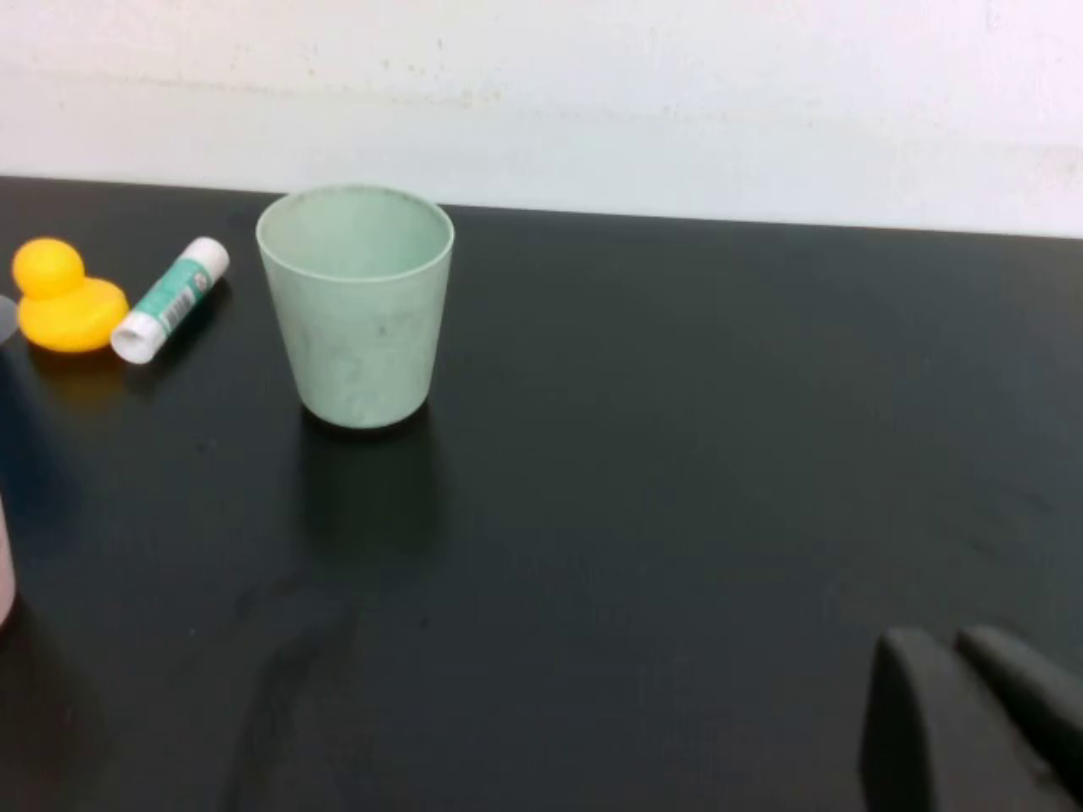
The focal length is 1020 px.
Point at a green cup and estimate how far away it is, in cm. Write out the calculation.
Location: (356, 254)
Edge pixels: (355, 186), (355, 427)
Span in pixels = 427 - 186 = 241 px
Physical span: about 12.1 cm
Depth = focal length * physical span / span in pixels = 1020 * 12.1 / 241 = 51.2 cm
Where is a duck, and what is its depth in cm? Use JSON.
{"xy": [70, 312], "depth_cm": 53.9}
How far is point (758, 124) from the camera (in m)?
0.709
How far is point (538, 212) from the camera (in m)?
0.700
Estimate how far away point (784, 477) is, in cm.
51.3
